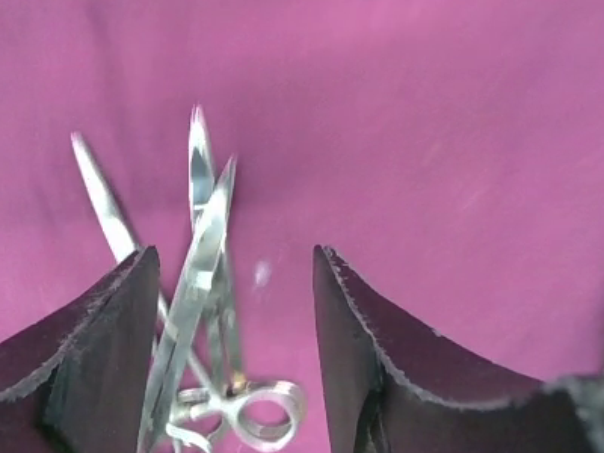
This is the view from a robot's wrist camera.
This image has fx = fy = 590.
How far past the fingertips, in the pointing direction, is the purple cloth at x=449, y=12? Around 7.4 cm forward.
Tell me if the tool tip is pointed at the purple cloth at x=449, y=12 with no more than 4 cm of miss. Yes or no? No.
